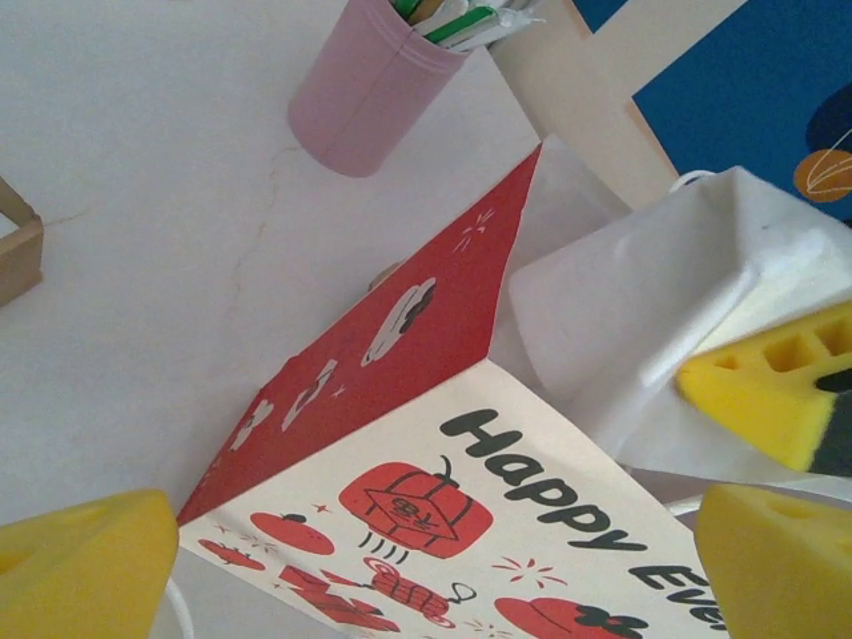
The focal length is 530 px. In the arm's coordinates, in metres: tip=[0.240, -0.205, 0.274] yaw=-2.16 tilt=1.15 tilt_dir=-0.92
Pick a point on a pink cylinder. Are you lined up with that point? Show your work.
Pink cylinder: at (377, 73)
Going straight down, the gripper lands at: (141, 613)
Offset right in the image: about 0.047 m
Offset up in the image: about 0.369 m
Image right, in the arm's axes = (cos(yaw), sin(yaw)) = (cos(-2.16), sin(-2.16)) = (-0.556, -0.831)
Image up, in the arm's axes = (-sin(yaw), cos(yaw)) = (0.831, -0.556)
Move = offset right * image right + offset up * image up = 0.047 * (-0.556, -0.831) + 0.369 * (0.831, -0.556) = (0.281, -0.244) m
New position = tip + move = (0.240, -0.205) + (0.281, -0.244) = (0.521, -0.449) m
Distance to move = sqrt(0.281^2 + (-0.244)^2) = 0.372 m
Lined up (within 0.02 m)? 0.372 >= 0.02, so no
